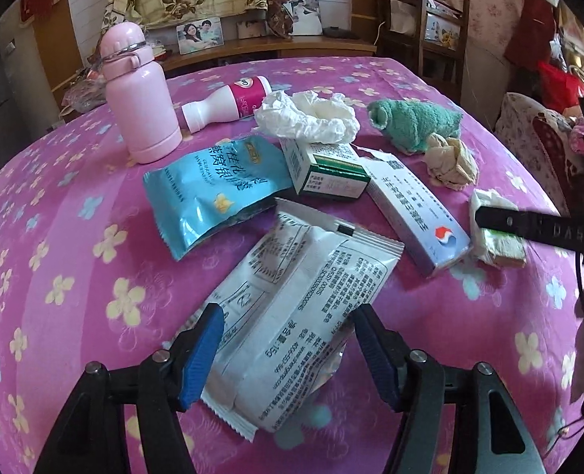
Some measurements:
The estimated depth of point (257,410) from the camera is 9.7 cm.
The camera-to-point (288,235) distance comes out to 14.7 cm.
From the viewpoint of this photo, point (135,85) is 16.6 cm away.
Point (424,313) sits 13.3 cm from the camera.
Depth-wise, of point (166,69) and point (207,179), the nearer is point (207,179).
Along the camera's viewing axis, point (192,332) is 8.9 cm out.
